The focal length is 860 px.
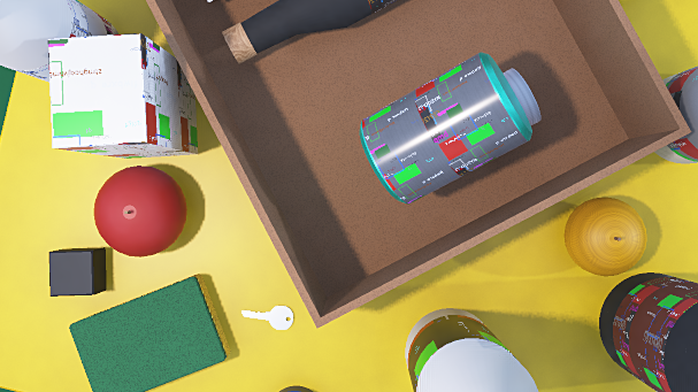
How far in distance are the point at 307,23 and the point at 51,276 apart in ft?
0.971

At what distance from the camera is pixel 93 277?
2.312ft

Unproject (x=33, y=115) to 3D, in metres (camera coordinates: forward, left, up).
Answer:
(0.741, 0.275, 0.070)

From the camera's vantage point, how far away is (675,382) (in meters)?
0.561

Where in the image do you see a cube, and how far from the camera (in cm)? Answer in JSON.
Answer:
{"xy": [77, 271], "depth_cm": 70.4}

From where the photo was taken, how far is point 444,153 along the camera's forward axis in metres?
0.614

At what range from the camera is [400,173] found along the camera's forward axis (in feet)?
2.045

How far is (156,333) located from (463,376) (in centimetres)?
29.3

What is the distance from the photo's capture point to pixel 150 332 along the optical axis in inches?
27.97

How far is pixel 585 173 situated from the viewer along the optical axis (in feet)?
2.122

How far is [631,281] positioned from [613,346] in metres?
0.058

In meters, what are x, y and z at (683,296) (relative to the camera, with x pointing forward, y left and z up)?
(0.608, -0.233, -0.069)

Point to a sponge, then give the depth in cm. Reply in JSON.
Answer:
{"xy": [150, 340], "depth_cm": 71.1}

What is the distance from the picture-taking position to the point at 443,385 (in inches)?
21.02

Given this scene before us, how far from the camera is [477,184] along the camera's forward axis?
732mm

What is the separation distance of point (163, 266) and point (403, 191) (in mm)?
235
